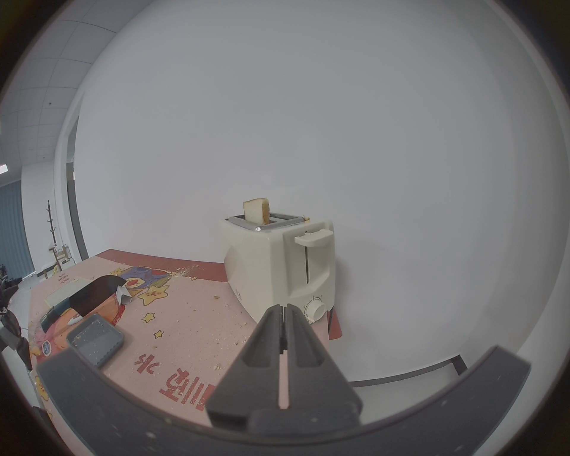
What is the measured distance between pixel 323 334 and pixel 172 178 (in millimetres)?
573

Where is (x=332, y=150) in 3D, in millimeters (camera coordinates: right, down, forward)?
(108, -177, 323)

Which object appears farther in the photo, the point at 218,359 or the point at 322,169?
the point at 322,169

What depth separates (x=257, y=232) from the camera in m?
0.181

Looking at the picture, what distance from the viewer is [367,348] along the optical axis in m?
0.448

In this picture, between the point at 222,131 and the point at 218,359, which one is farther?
the point at 222,131

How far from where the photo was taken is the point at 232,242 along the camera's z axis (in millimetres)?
235

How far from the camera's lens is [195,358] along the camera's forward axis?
0.156m

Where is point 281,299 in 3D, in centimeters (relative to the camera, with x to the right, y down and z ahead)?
(-0.4, 8.8, 17.5)

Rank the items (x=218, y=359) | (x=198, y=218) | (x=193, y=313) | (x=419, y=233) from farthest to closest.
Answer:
(x=198, y=218) → (x=419, y=233) → (x=193, y=313) → (x=218, y=359)

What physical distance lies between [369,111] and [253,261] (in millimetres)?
403

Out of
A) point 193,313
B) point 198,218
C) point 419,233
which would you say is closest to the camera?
point 193,313

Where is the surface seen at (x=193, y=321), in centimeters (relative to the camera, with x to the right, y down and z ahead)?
(-16.4, 16.8, 22.4)

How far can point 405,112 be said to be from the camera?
258 millimetres

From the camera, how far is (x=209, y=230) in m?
0.432

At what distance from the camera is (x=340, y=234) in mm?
373

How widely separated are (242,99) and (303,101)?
15.9 centimetres

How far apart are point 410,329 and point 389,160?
0.584 metres

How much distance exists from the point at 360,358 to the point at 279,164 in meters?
0.759

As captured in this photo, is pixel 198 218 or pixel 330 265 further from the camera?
pixel 198 218

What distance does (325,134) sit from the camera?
0.316 meters

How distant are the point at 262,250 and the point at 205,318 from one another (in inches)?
7.67

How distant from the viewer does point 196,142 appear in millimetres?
374
